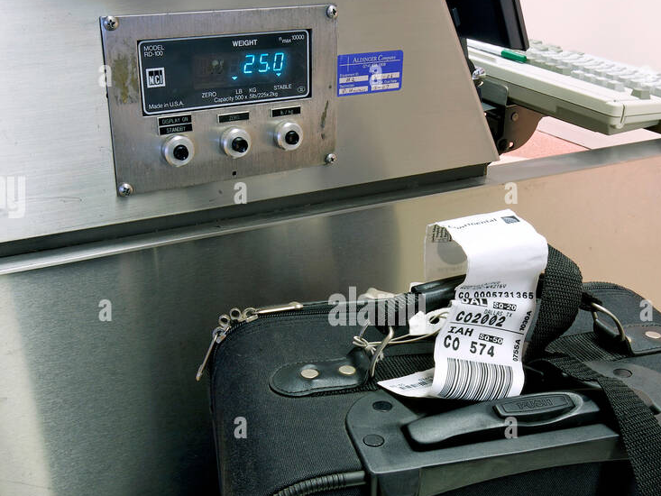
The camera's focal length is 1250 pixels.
<question>From this vantage point, how far off is the baggage tag?</question>
<answer>About 94.8 centimeters from the camera.</answer>
<question>Is point column 575, row 175 located more distant from the camera compared to point column 387, row 59?</question>
<answer>Yep.</answer>
<question>I need to know: is the black luggage strap located at column 618, row 400 over 50 centimeters from the camera?</question>
<answer>Yep.</answer>
<question>Compute the depth of the computer keyboard in camera coordinates.</question>
<answer>About 131.6 centimeters.</answer>
<question>I want to know how far the suitcase telescoping handle located at column 510, row 437 is from the camera.</question>
<answer>The depth is 89.4 centimeters.</answer>
<question>How much distance separates the camera from point column 169, row 181?</question>
<answer>I'd estimate 97.7 centimeters.</answer>
<question>how far is it the suitcase telescoping handle located at column 510, row 437 to the computer keyboard located at column 592, row 87</question>
<answer>Just about 55.7 centimeters.</answer>
